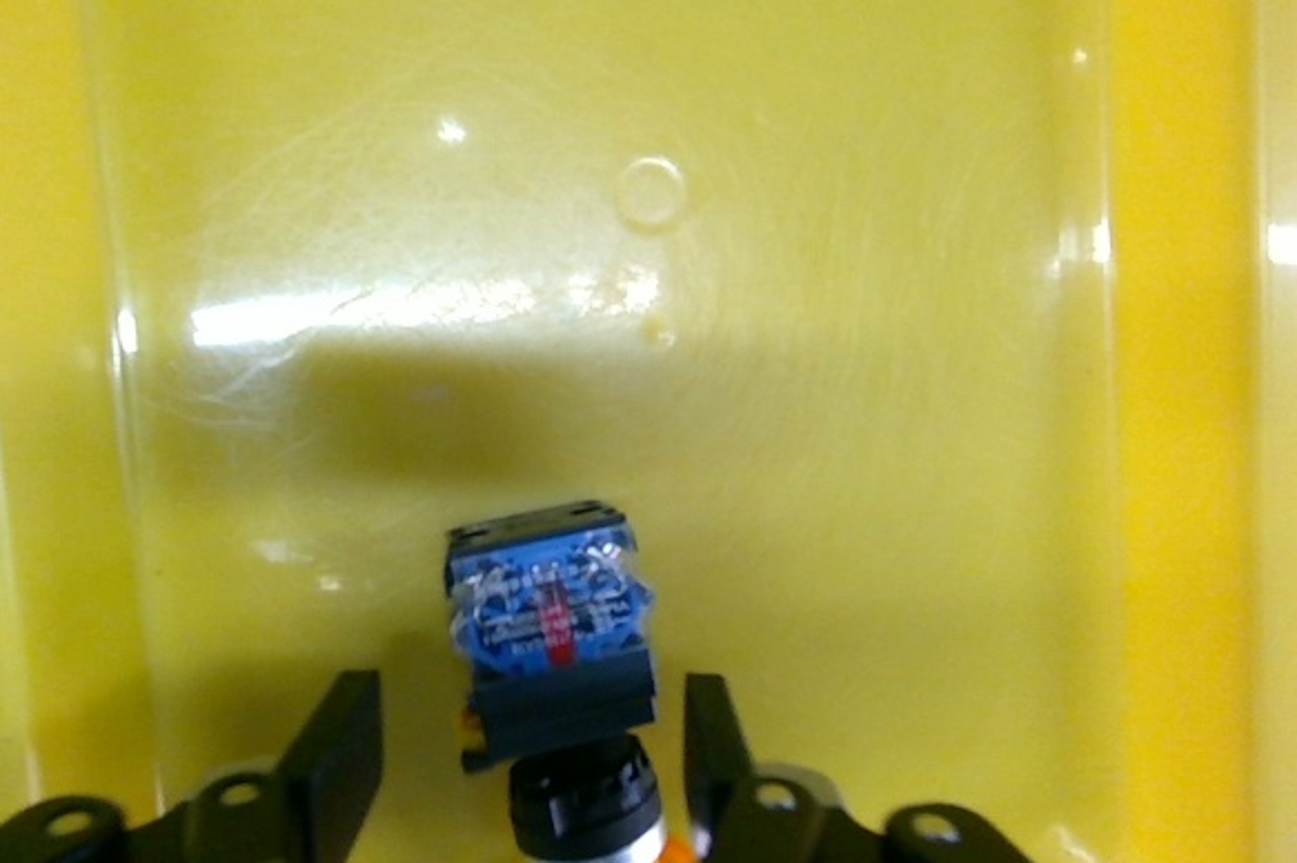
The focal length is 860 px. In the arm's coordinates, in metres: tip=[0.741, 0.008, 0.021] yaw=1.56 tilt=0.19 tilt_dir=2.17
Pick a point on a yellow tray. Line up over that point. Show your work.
Yellow tray: pixel (944, 314)
Going straight down, the gripper lands at: (536, 719)
Error right in the image ~ 0.095 m
Error up in the image ~ 0.079 m
Image right, in the arm's axes = (cos(yaw), sin(yaw)) = (cos(1.56), sin(1.56)) = (0.011, 1.000)
Image up, in the arm's axes = (-sin(yaw), cos(yaw)) = (-1.000, 0.011)
Move = error right * image right + error up * image up = 0.095 * (0.011, 1.000) + 0.079 * (-1.000, 0.011) = (-0.078, 0.096) m
New position = tip + move = (0.741, 0.008) + (-0.078, 0.096) = (0.663, 0.104) m
Length of the move = sqrt((-0.078)**2 + 0.096**2) = 0.124 m
Lined up before moving (within 0.02 m)? 0.124 >= 0.02, so no
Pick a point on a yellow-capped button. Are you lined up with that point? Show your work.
Yellow-capped button: pixel (555, 728)
Going straight down, the gripper lands at: (536, 719)
Error right in the image ~ 0.003 m
Error up in the image ~ 0.002 m
Image right, in the arm's axes = (cos(yaw), sin(yaw)) = (cos(1.56), sin(1.56)) = (0.011, 1.000)
Image up, in the arm's axes = (-sin(yaw), cos(yaw)) = (-1.000, 0.011)
Move = error right * image right + error up * image up = 0.003 * (0.011, 1.000) + 0.002 * (-1.000, 0.011) = (-0.002, 0.003) m
New position = tip + move = (0.741, 0.008) + (-0.002, 0.003) = (0.739, 0.011) m
Length of the move = sqrt((-0.002)**2 + 0.003**2) = 0.004 m
Lined up (within 0.02 m)? 0.004 < 0.02, so yes
